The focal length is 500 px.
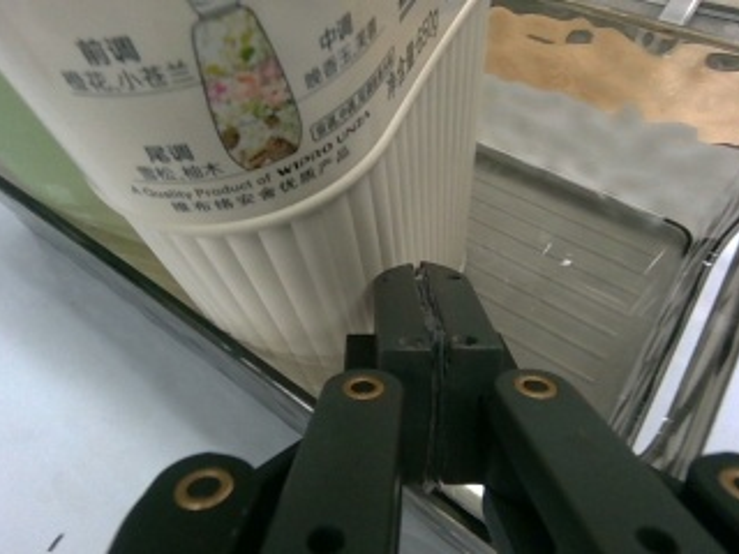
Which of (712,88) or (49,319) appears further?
(49,319)

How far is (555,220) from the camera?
205 mm

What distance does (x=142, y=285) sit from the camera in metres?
0.12

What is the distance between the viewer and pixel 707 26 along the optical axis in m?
1.20

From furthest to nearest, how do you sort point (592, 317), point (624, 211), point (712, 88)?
point (624, 211) > point (592, 317) > point (712, 88)

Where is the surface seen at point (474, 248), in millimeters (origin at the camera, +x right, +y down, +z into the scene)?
(42, -12, 202)

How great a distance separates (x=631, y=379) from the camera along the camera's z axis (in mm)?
169

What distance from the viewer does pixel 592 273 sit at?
191 millimetres

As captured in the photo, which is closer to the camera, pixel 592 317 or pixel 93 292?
pixel 592 317

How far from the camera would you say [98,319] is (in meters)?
0.20

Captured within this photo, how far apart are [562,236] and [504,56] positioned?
0.07 m

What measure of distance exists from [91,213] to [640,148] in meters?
0.18

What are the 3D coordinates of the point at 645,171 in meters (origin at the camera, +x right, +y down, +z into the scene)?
(0.105, -0.040, 0.190)

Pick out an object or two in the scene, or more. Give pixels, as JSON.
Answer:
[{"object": "cream pump bottle", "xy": [324, 266]}]

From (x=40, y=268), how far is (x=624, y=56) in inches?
9.68

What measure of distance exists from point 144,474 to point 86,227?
0.09m

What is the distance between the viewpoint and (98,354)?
19.6 cm

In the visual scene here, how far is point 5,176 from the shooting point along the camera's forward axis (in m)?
0.12
